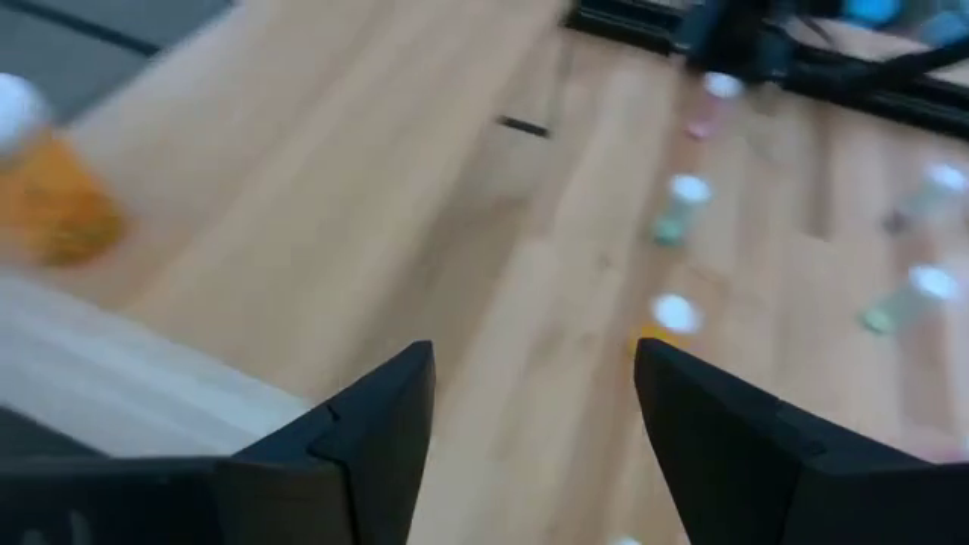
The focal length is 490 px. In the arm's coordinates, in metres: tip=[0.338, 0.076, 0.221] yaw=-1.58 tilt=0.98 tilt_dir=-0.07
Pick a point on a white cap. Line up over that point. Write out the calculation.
White cap: pixel (677, 317)
Where the gripper would land: (473, 531)
Gap right in the image ≈ 0.126 m
Gap up in the image ≈ 0.116 m
Image right, in the arm's axes = (cos(yaw), sin(yaw)) = (cos(-1.58), sin(-1.58)) = (-0.009, -1.000)
Image up, in the arm's axes = (-sin(yaw), cos(yaw)) = (1.000, -0.009)
Move = gap right * image right + gap up * image up = 0.126 * (-0.009, -1.000) + 0.116 * (1.000, -0.009) = (0.115, -0.127) m
New position = tip + move = (0.338, 0.076) + (0.115, -0.127) = (0.453, -0.051) m
Length of the move = sqrt(0.115^2 + (-0.127)^2) = 0.171 m
Lined up before the move (within 0.02 m)? 0.171 >= 0.02, so no
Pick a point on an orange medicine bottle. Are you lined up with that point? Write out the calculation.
Orange medicine bottle: pixel (58, 211)
Where the gripper would land: (473, 531)
Gap right in the image ≈ -0.179 m
Gap up in the image ≈ 0.087 m
Image right, in the arm's axes = (cos(yaw), sin(yaw)) = (cos(-1.58), sin(-1.58)) = (-0.009, -1.000)
Image up, in the arm's axes = (-sin(yaw), cos(yaw)) = (1.000, -0.009)
Move = gap right * image right + gap up * image up = -0.179 * (-0.009, -1.000) + 0.087 * (1.000, -0.009) = (0.089, 0.178) m
New position = tip + move = (0.338, 0.076) + (0.089, 0.178) = (0.427, 0.254) m
Length of the move = sqrt(0.089^2 + 0.178^2) = 0.199 m
Lined up (within 0.02 m)? 0.199 >= 0.02, so no
